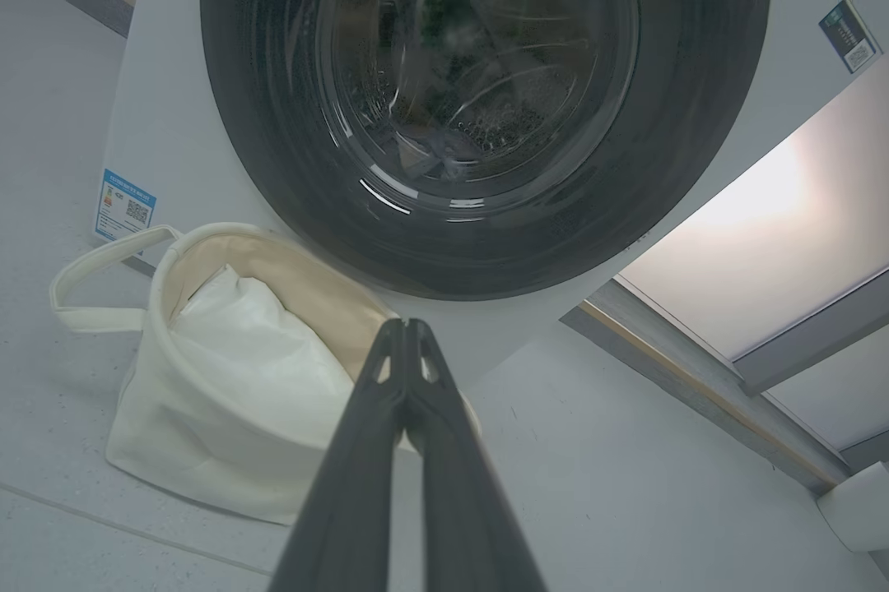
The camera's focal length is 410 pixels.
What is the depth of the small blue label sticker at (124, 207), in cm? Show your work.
Physical size ≈ 7.4 cm
Opposite edges: (99, 202), (152, 213)
Apparent size = √((152 − 99)² + (213 − 202)²) = 54 px
Distance from the camera = focal length × physical size / apparent size = 410 × 7.4 / 54 = 56.2 cm
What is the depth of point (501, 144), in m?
0.47
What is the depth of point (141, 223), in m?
0.54
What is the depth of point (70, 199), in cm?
62.1
